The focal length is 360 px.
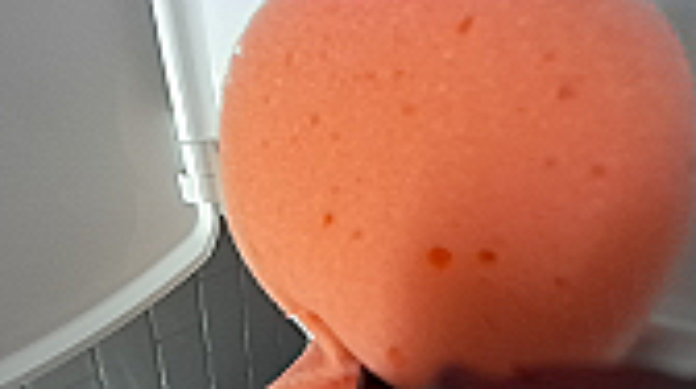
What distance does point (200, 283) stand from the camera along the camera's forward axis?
0.607 meters

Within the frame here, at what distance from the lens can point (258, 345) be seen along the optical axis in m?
0.748

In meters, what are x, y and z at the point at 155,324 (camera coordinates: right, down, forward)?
(-0.289, 0.201, 0.569)

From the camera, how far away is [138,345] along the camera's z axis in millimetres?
560

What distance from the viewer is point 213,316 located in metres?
0.645

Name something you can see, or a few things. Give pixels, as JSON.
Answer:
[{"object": "sponge", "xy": [445, 175]}]

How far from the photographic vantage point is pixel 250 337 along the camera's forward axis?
0.724 meters

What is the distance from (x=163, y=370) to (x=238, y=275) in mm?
194

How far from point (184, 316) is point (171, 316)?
0.022m

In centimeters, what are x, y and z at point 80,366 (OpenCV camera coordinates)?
(-36.3, 23.8, 50.6)

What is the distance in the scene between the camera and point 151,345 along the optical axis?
57.5cm

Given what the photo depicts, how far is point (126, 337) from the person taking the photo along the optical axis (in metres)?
0.541

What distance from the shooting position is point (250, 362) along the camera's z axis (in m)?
0.743
